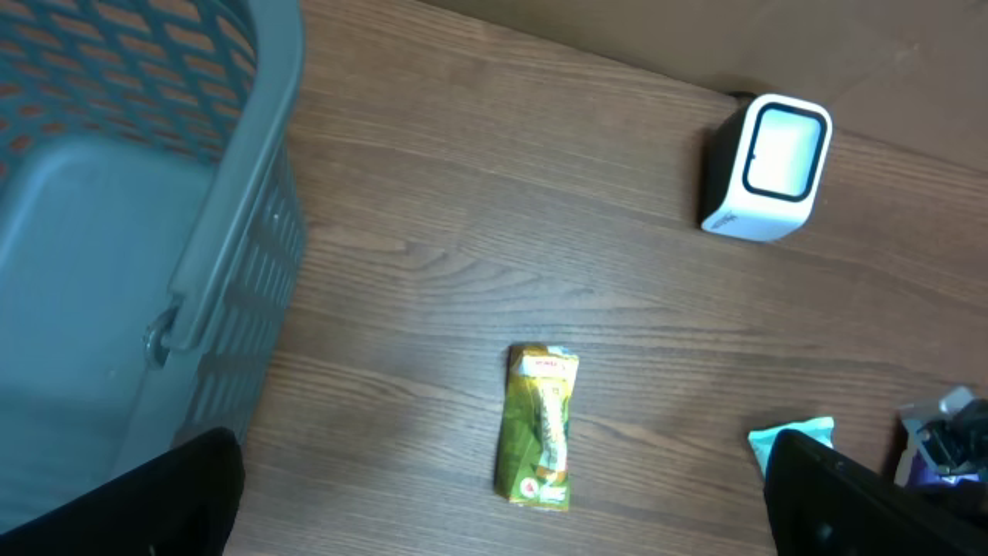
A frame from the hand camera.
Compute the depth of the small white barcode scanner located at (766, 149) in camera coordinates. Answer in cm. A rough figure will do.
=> Approximately 47 cm.
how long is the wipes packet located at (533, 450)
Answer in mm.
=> My estimate is 129 mm.
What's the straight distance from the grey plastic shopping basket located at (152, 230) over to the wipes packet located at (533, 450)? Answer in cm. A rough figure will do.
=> Estimated: 37 cm.
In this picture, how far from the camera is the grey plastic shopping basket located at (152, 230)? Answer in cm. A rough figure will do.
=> About 42 cm.
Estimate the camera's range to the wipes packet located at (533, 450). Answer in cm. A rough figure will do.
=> The wipes packet located at (533, 450) sits about 42 cm away.
